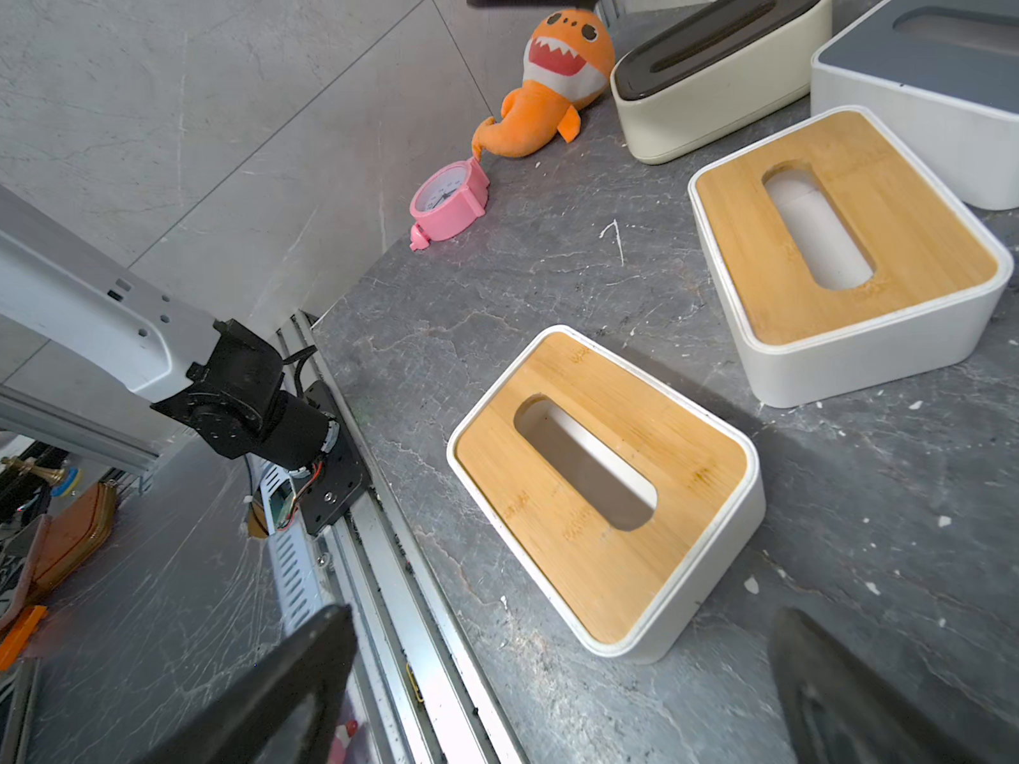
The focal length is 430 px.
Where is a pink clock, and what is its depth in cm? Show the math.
Location: (451, 198)
Endpoints: (416, 219), (488, 180)
Size in the image = sqrt((488 - 416)^2 + (219 - 180)^2) = 82 px
Actual size: about 10.9 cm
Distance = focal length * actual size / size in the image = 430 * 10.9 / 82 = 57.2 cm
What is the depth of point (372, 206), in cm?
67.9
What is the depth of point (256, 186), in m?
0.590
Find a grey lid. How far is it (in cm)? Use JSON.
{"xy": [1018, 84], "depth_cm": 25.0}
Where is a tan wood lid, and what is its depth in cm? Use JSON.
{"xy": [928, 260], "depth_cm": 22.5}
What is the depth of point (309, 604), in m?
0.358
